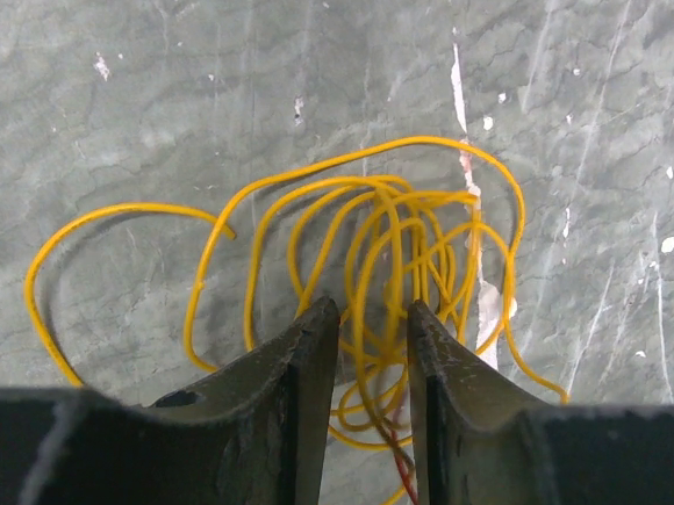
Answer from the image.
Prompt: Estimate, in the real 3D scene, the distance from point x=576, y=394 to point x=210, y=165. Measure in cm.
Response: Close to 16.0 cm.

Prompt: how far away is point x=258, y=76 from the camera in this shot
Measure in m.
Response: Maybe 0.133 m.

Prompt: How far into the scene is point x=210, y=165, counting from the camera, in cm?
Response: It's about 13.5 cm away.

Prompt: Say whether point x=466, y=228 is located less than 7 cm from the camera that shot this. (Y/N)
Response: N

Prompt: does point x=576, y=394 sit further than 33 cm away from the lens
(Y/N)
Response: N

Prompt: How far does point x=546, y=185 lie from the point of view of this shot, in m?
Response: Roughly 0.162 m from the viewpoint.

